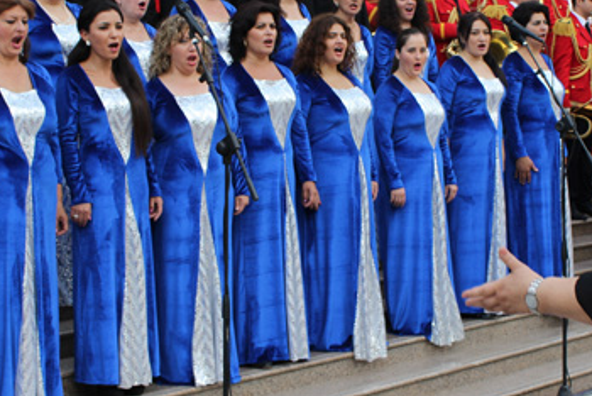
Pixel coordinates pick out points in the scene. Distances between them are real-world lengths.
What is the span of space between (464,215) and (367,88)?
4.10 ft

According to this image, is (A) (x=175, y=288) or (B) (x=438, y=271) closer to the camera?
(A) (x=175, y=288)

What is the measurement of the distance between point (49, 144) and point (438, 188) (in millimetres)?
3049

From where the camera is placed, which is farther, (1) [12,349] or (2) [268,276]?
(2) [268,276]

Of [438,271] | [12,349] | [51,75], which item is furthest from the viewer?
[438,271]

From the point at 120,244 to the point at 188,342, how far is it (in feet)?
2.31

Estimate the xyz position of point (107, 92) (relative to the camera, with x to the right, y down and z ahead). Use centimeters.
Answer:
(-100, -56, 591)

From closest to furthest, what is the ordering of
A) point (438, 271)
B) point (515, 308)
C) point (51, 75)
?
point (515, 308)
point (51, 75)
point (438, 271)

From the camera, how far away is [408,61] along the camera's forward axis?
7.65 meters

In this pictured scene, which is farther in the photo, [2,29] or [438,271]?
[438,271]

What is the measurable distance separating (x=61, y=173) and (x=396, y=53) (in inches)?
120

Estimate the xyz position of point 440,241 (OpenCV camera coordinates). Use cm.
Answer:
(100, 30, 767)

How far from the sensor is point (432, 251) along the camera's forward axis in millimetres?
7633

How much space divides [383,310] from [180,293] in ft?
5.67

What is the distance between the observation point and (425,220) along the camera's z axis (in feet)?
24.8

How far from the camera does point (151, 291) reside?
607cm

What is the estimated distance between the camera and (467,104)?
8.15m

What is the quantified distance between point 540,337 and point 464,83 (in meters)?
1.96

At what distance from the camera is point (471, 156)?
8.15 m

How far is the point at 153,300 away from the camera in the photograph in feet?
19.9

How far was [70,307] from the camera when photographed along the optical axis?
670cm

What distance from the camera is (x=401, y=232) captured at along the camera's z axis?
756cm

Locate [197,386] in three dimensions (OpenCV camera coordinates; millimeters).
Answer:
(-540, 1029, 6128)
